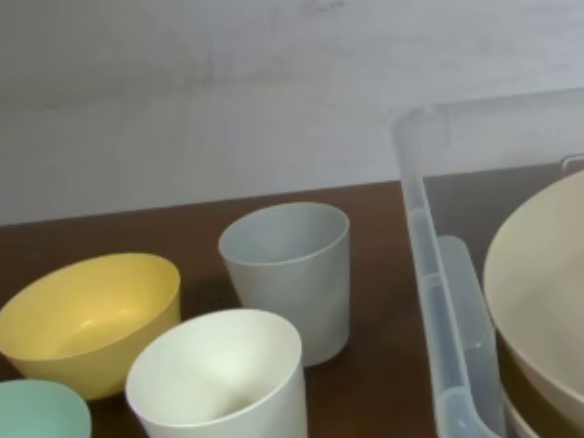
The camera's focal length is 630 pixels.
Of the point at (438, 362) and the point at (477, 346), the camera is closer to the point at (438, 362).
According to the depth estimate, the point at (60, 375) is 366 millimeters from the camera.
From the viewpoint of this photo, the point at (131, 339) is 367 millimeters away.
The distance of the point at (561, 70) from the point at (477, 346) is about 432 millimeters.
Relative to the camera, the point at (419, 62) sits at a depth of 572 millimeters.
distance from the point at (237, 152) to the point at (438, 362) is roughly 470 millimeters
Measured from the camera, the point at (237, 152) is 625 millimeters away.
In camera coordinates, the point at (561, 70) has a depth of 561 millimeters.
